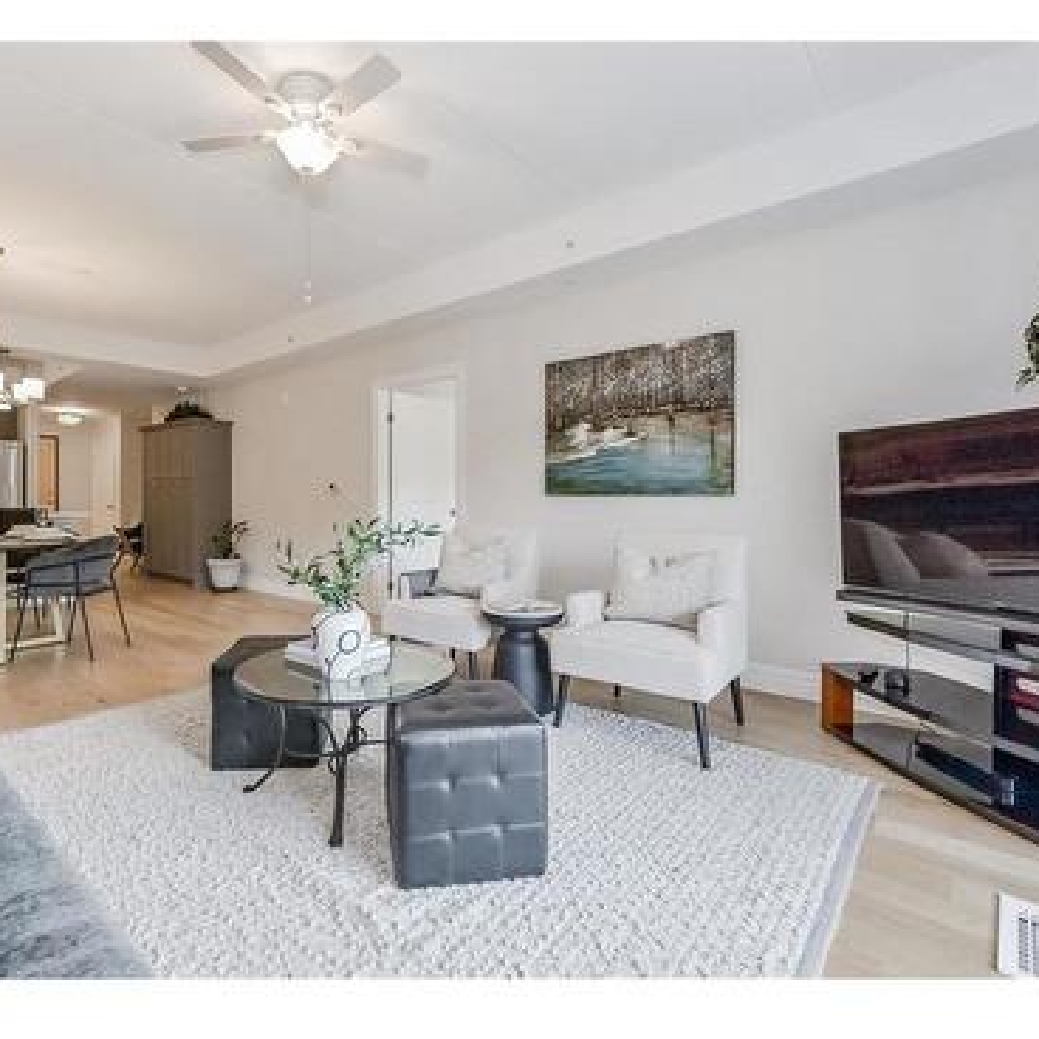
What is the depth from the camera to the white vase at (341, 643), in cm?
223.6
